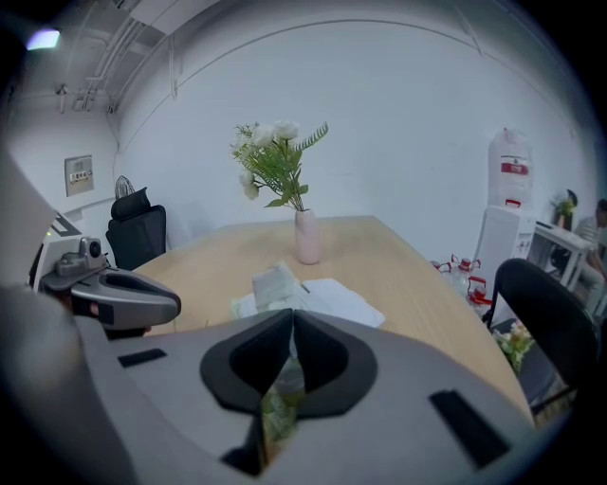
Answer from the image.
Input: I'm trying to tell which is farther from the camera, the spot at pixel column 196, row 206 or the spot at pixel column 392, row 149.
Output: The spot at pixel column 196, row 206.
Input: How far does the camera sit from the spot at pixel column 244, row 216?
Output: 36.7 inches.
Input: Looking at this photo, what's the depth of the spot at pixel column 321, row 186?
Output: 29.8 inches.
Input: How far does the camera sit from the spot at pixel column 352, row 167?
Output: 27.0 inches.
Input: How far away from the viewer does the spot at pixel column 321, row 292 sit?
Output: 6.4 inches.
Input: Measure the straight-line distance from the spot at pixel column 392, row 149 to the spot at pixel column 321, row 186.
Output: 17.2 inches.
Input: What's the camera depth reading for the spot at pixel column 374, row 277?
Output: 10.1 inches.
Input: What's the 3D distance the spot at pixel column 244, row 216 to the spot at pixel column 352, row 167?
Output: 28.9 inches.
